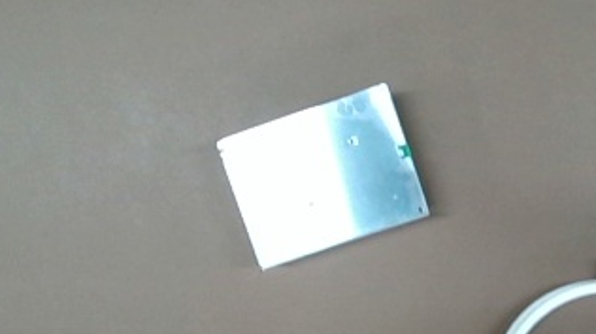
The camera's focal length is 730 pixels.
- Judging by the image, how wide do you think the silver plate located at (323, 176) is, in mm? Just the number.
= 130
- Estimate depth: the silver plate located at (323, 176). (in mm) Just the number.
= 528
